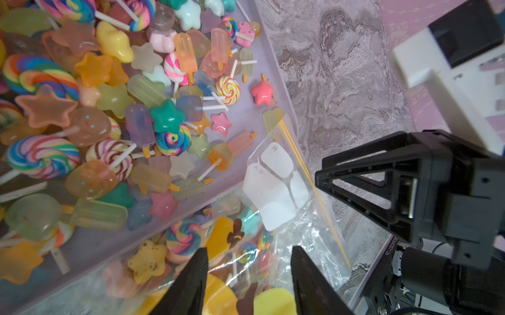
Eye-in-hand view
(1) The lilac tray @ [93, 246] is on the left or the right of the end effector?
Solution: Left
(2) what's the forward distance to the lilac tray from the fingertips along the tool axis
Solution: 1.7cm
